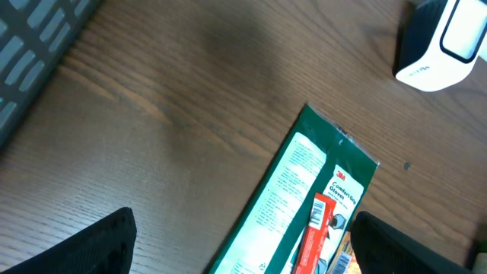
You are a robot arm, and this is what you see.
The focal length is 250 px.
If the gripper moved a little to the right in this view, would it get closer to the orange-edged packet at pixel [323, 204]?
yes
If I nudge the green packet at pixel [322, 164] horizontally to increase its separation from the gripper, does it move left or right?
right
